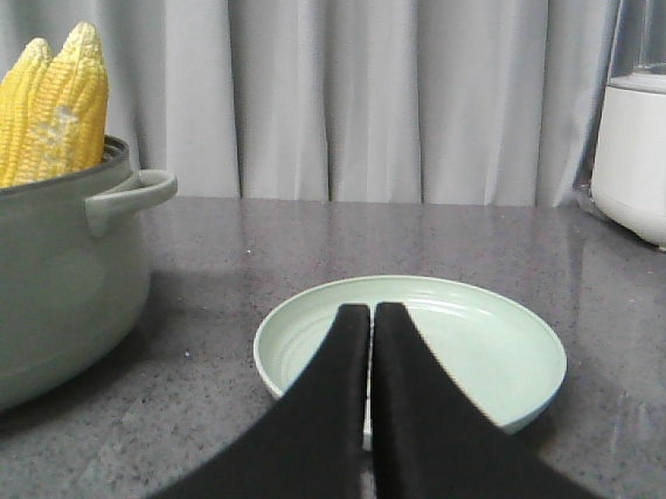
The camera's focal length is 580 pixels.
Relative to the gripper, how far over to the left or right is the corn at (63, 139)?
a. left 8 inches
b. right 8 inches
a
I'm teleoperating. How do I nudge the gripper in its own frame to get to the green plate?
a. right 3 inches, down 6 inches, forward 9 inches
b. left 3 inches, up 6 inches, forward 9 inches
c. right 3 inches, up 6 inches, forward 9 inches
d. left 3 inches, down 6 inches, forward 9 inches
a
Report the distance the corn at (63, 139) lies ahead of the fingertips along the gripper's heading.
a. 11 inches
b. 6 inches
a
How far is the pot from my fingertips?
a. 11 inches
b. 7 inches
a
